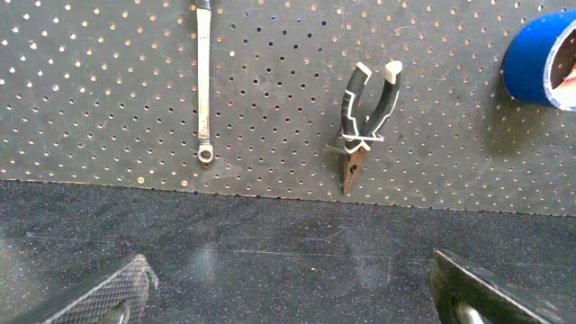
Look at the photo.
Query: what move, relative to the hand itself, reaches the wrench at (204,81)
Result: Left 9.6 cm; up 1.4 cm; forward 23.5 cm
